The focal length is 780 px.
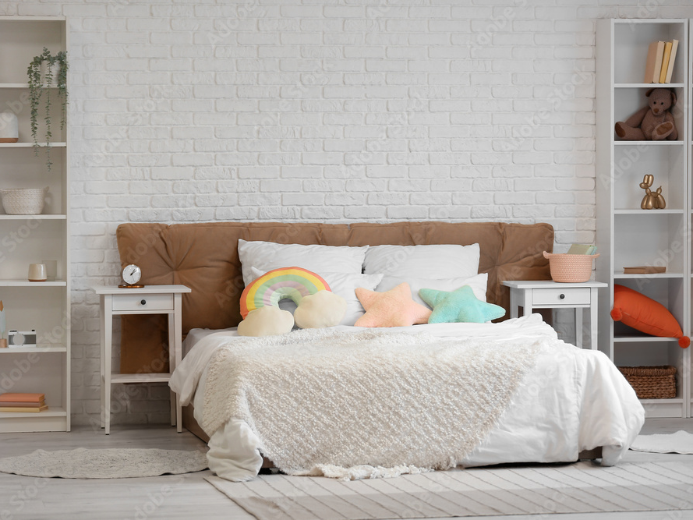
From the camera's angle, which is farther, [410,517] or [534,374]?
[534,374]

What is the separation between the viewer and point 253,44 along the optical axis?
4230mm

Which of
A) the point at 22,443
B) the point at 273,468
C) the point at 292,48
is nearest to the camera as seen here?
the point at 273,468

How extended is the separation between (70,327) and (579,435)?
8.35ft

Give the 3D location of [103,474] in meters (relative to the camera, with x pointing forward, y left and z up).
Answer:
(3.00, 0.95, -0.83)

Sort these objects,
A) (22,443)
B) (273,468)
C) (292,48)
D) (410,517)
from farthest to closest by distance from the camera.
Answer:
(292,48) > (22,443) > (273,468) > (410,517)

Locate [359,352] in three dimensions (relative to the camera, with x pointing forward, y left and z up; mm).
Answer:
(3052, -52, -364)

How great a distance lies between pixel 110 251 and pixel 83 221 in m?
0.21

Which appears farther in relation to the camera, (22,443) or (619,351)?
(619,351)

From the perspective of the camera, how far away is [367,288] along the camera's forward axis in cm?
390

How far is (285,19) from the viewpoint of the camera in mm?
4248

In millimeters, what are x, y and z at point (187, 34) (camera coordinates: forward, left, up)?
(4172, 857, 1214)

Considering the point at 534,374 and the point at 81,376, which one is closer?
the point at 534,374

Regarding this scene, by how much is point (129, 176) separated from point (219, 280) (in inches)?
29.3

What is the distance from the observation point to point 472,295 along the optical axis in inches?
151

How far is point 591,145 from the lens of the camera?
14.7ft

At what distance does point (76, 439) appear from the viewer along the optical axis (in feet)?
12.2

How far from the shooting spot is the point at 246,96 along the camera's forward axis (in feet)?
13.9

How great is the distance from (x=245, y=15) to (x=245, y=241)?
1232mm

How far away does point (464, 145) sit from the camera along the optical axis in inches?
173

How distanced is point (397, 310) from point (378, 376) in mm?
791

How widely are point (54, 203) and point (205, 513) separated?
2.23m

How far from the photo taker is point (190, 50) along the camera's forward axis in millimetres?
4176
